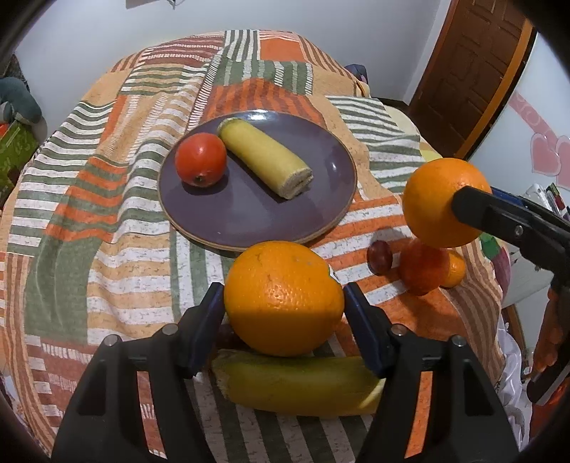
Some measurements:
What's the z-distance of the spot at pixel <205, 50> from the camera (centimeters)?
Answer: 36.1 cm.
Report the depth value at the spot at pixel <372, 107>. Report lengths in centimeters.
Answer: 33.4 cm.
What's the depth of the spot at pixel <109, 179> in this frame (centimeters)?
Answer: 19.1 cm.
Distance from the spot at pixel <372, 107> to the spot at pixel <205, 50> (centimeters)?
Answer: 40.4 cm.
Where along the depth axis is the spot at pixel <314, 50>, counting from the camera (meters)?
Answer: 0.462 m.
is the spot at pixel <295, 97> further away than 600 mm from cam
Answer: No.
